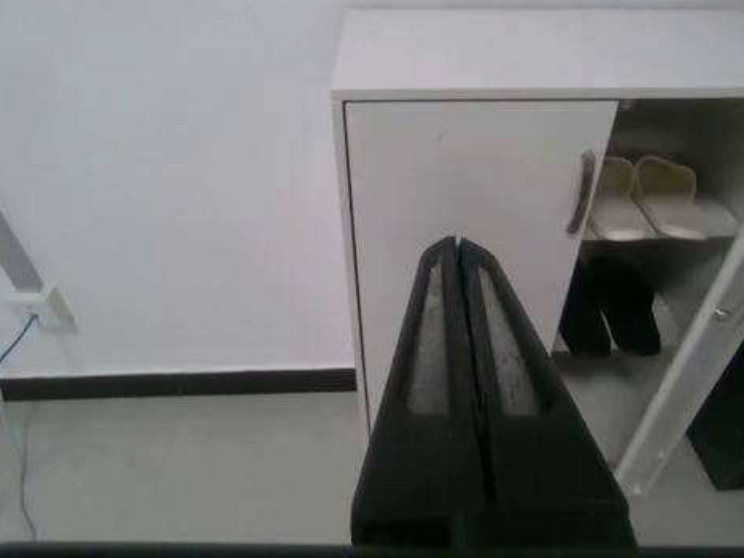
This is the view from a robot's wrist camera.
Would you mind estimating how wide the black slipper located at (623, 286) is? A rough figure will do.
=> About 4 inches
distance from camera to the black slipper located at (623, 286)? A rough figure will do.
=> About 34 inches
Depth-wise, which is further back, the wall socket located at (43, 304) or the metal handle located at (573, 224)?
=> The wall socket
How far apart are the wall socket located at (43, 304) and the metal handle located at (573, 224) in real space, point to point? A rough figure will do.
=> About 36 inches
